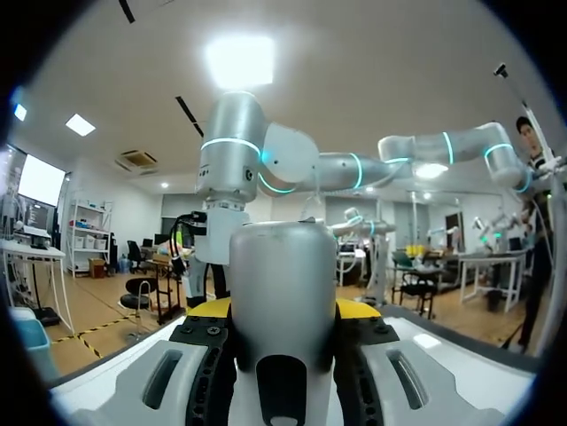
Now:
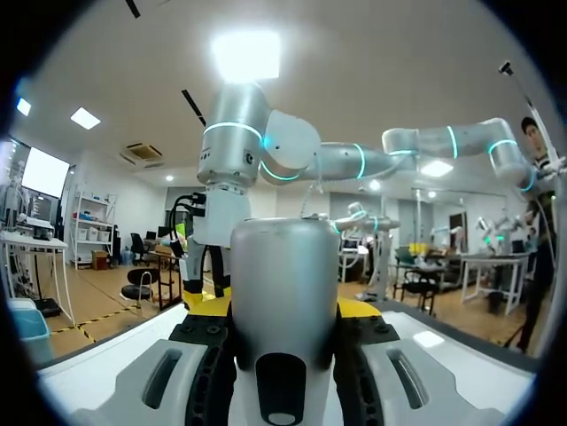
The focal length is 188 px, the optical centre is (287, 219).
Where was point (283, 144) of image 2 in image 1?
[281, 158]
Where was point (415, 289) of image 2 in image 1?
[413, 291]
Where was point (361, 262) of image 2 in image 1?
[359, 266]
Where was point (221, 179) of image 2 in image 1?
[221, 197]
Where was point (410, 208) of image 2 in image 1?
[406, 210]
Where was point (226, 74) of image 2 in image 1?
[220, 80]
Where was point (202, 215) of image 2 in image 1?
[203, 234]
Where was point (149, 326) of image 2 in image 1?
[153, 340]
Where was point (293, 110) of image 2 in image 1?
[288, 116]
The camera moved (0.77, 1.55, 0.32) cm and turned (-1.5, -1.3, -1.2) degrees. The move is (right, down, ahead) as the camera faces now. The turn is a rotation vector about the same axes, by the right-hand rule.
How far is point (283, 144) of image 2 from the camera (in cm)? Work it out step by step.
Same point in image 1: (281, 158)
Lens distortion: small
With the camera's turn undone = (281, 158) rotated by (1.5, 1.3, 1.2) degrees = (287, 152)
Parallax in y = 152 - 144 = 8 px, too small to triangulate
Estimated depth ≈ 30.2 cm
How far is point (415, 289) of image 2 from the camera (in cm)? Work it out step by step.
Same point in image 1: (413, 291)
Lens distortion: too large to triangulate
Estimated depth ≈ 184.0 cm
